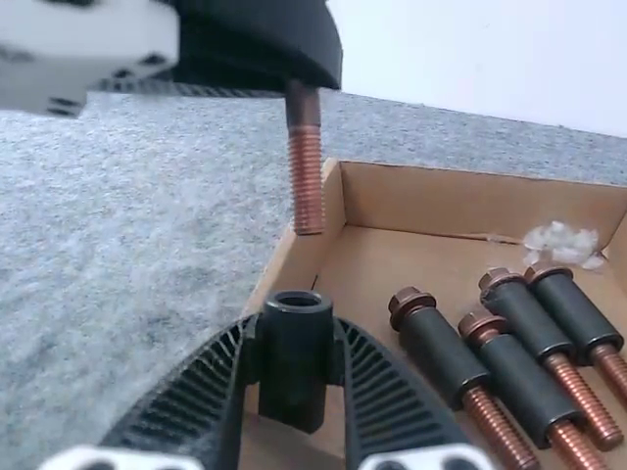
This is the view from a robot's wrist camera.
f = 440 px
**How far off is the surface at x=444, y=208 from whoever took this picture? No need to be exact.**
9 in.

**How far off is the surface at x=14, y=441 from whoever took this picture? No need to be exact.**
6 in.

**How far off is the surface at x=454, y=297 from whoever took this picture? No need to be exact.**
8 in.

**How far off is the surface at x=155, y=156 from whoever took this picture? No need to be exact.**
13 in.

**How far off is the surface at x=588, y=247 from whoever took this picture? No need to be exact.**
8 in.

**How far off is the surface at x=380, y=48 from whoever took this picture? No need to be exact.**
15 in.

